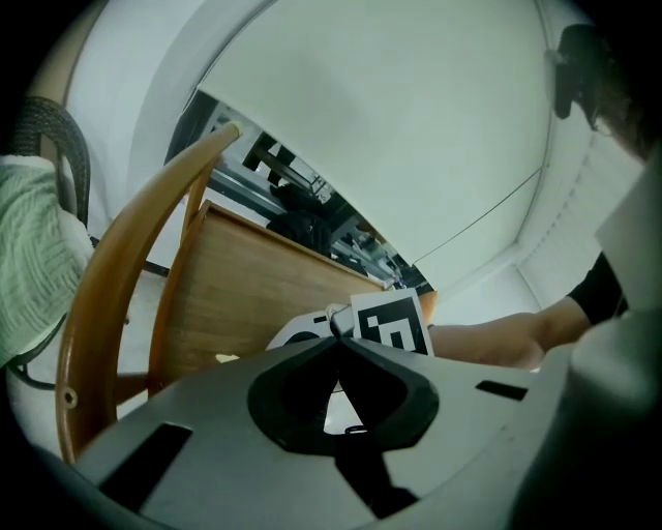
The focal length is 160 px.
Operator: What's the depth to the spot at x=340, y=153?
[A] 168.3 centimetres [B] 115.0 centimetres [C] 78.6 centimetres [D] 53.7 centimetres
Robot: D
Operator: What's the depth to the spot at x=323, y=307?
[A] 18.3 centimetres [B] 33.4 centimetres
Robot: B
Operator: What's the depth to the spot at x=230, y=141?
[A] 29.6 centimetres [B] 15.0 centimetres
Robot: B
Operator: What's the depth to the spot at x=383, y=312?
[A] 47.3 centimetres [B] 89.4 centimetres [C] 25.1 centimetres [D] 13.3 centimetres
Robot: D
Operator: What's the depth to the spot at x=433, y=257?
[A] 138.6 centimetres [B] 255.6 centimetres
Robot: A
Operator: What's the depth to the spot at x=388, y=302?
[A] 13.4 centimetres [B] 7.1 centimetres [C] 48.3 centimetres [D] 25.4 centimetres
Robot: A
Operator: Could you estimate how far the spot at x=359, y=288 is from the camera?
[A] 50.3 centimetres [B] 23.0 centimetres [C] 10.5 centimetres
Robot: A
